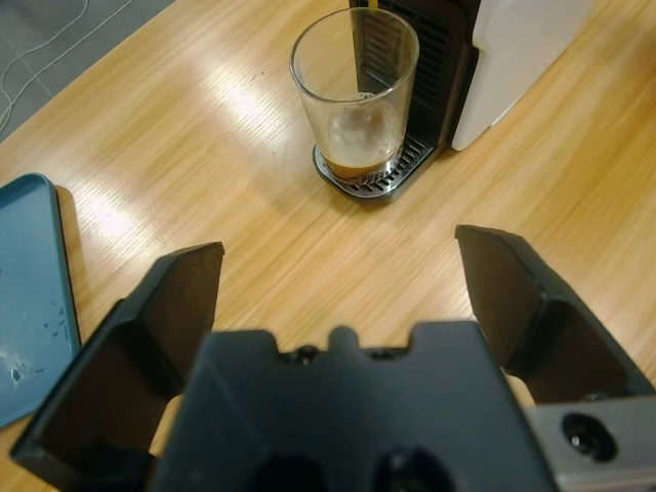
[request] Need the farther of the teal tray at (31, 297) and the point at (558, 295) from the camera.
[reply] teal tray at (31, 297)
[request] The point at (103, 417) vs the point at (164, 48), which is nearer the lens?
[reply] point at (103, 417)
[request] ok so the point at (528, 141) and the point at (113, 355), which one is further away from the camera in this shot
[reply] point at (528, 141)
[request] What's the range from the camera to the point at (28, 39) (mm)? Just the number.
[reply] 1847
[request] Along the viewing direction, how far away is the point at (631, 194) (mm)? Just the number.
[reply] 229
